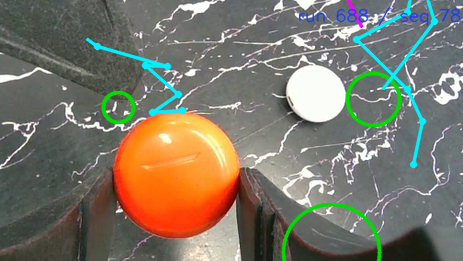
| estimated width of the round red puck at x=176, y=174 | 4.7 cm |
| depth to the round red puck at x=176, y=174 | 13.1 cm |
